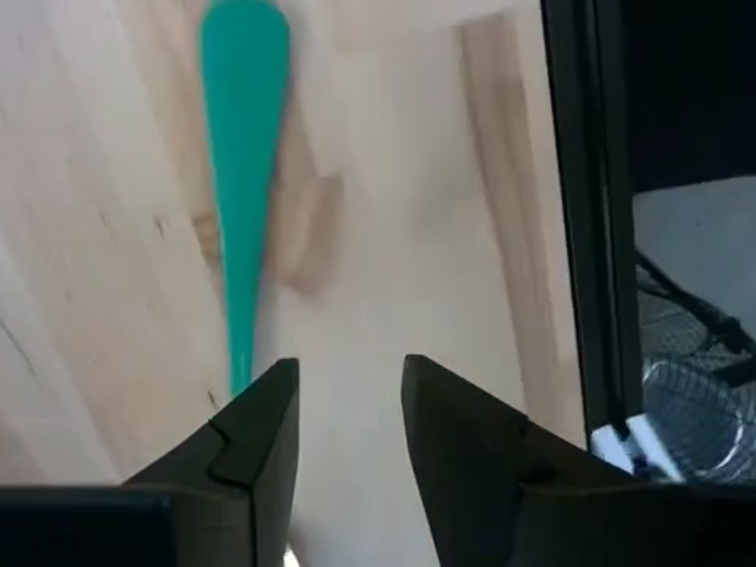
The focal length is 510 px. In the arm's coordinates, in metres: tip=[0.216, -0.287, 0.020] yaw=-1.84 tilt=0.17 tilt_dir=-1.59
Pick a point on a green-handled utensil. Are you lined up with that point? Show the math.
Green-handled utensil: at (244, 29)
Where the gripper would land: (325, 324)
Error right in the picture ≈ -0.019 m
Error up in the picture ≈ 0.073 m
Picture right, in the arm's axes = (cos(yaw), sin(yaw)) = (cos(-1.84), sin(-1.84)) = (-0.266, -0.964)
Picture up, in the arm's axes = (-sin(yaw), cos(yaw)) = (0.964, -0.266)
Move = error right × picture right + error up × picture up = -0.019 × (-0.266, -0.964) + 0.073 × (0.964, -0.266) = (0.075, -0.001) m
Target = tip + move = (0.216, -0.287) + (0.075, -0.001) = (0.291, -0.288) m
Length of the move = √(0.075² + (-0.001)²) = 0.075 m
Lined up (within 0.02 m)? 0.075 ≥ 0.02, so no
